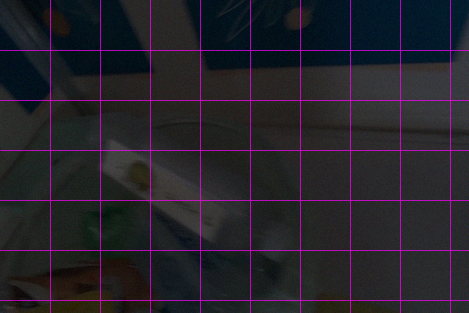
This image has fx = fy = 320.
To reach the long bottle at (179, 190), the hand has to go left.
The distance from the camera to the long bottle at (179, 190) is 261 millimetres.
